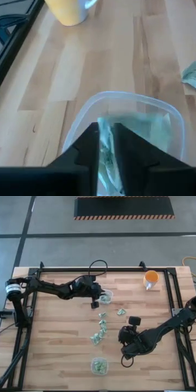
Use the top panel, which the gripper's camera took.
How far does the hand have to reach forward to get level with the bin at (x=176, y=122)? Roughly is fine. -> Approximately 3 in.
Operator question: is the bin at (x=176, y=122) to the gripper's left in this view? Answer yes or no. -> no
